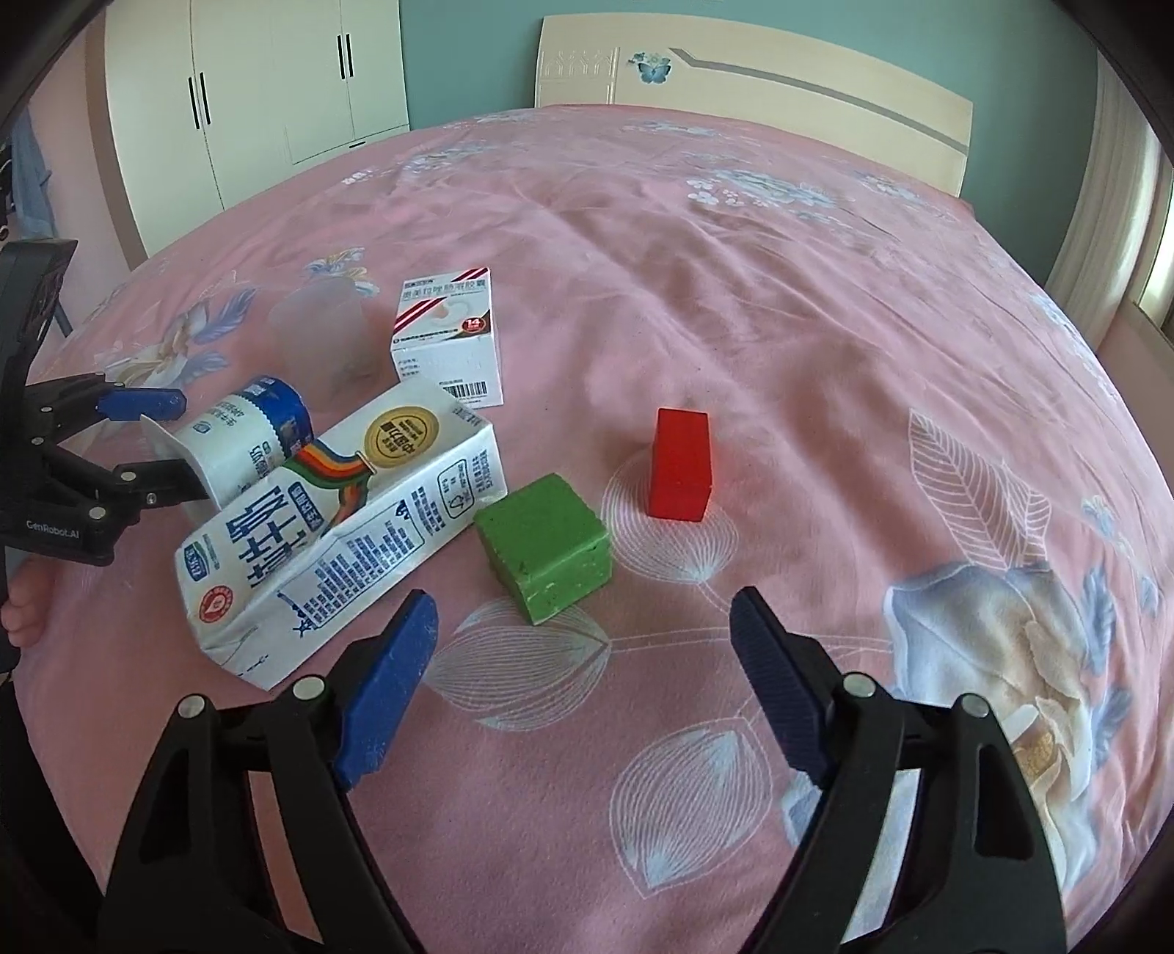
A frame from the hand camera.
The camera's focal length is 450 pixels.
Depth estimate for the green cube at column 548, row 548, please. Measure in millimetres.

120

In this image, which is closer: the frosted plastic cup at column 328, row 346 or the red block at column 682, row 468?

red block

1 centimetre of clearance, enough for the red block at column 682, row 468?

nope

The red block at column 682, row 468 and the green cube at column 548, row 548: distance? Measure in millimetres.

59

